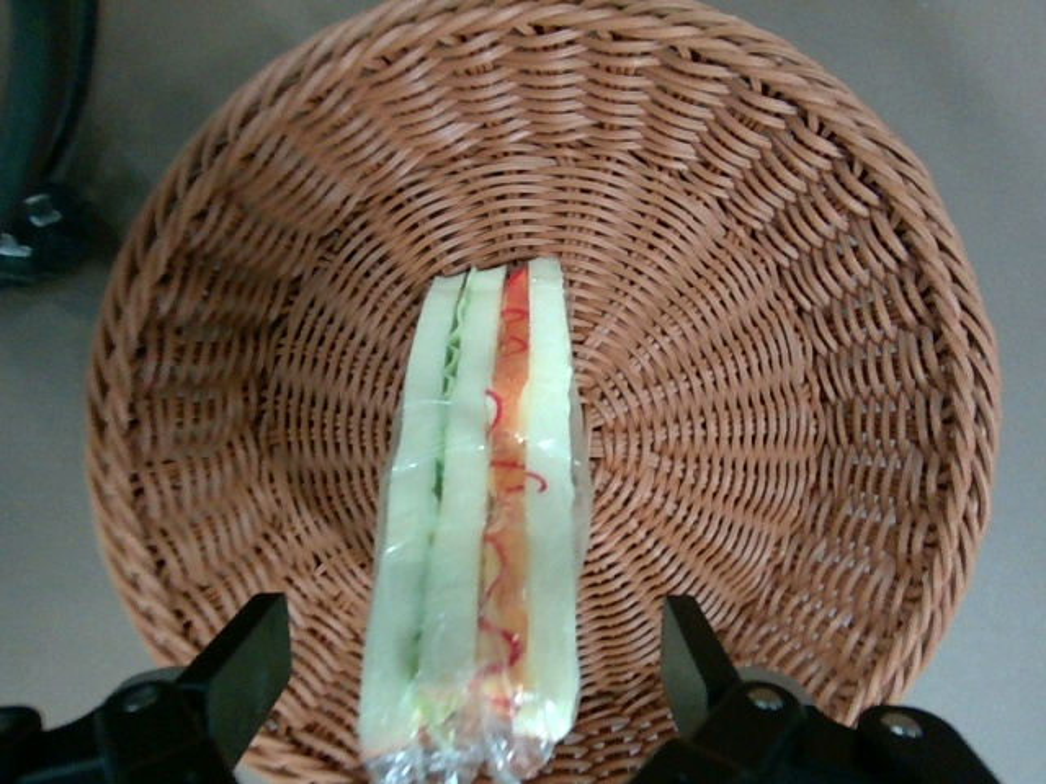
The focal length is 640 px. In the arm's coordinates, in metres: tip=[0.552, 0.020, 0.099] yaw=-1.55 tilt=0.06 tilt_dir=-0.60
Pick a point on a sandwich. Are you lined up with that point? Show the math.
Sandwich: at (486, 541)
Going straight down, the gripper lands at: (480, 603)
Gap right in the image ≈ 0.002 m
Gap up in the image ≈ 0.018 m
Image right, in the arm's axes = (cos(yaw), sin(yaw)) = (cos(-1.55), sin(-1.55)) = (0.021, -1.000)
Image up, in the arm's axes = (-sin(yaw), cos(yaw)) = (1.000, 0.021)
Move = gap right × image right + gap up × image up = 0.002 × (0.021, -1.000) + 0.018 × (1.000, 0.021) = (0.018, -0.002) m
Goal = tip + move = (0.552, 0.020) + (0.018, -0.002) = (0.570, 0.018) m
Length of the move = √(0.018² + (-0.002)²) = 0.018 m
Lined up (within 0.02 m)? 0.018 < 0.02, so yes
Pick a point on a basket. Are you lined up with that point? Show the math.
Basket: at (783, 325)
Going straight down, the gripper lands at: (480, 603)
Gap right in the image ≈ 0.113 m
Gap up in the image ≈ 0.070 m
Image right, in the arm's axes = (cos(yaw), sin(yaw)) = (cos(-1.55), sin(-1.55)) = (0.021, -1.000)
Image up, in the arm's axes = (-sin(yaw), cos(yaw)) = (1.000, 0.021)
Move = gap right × image right + gap up × image up = 0.113 × (0.021, -1.000) + 0.070 × (1.000, 0.021) = (0.072, -0.112) m
Goal = tip + move = (0.552, 0.020) + (0.072, -0.112) = (0.624, -0.092) m
Length of the move = √(0.072² + (-0.112)²) = 0.133 m
Lined up (within 0.02 m)? 0.133 ≥ 0.02, so no
